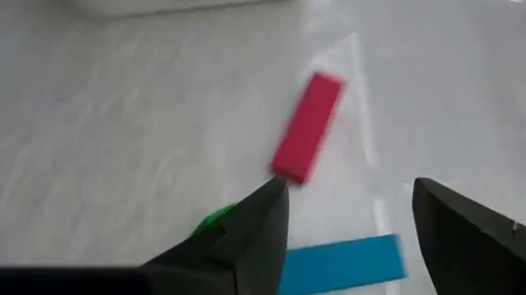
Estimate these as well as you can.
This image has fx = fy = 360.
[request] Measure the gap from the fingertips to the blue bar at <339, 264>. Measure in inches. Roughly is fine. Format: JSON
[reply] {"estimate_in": 4}
